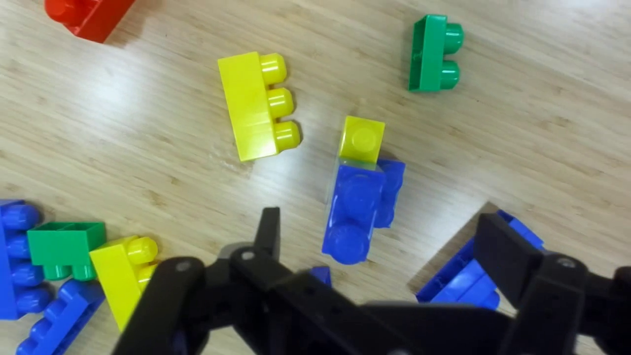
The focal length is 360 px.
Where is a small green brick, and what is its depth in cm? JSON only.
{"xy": [429, 56], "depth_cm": 31.4}
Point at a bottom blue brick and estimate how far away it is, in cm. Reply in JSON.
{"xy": [393, 191], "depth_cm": 32.5}
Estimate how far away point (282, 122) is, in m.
0.360
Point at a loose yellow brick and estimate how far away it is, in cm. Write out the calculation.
Location: (247, 108)
Edges: (249, 53), (272, 155)
Size in the image = √((272 − 249)² + (155 − 53)²) = 105 px
Physical size ≈ 9.4 cm
Distance = focal length × physical size ÷ size in the image = 360 × 9.4 ÷ 105 = 32.2 cm
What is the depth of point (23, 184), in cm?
38.7
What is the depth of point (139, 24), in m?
0.350
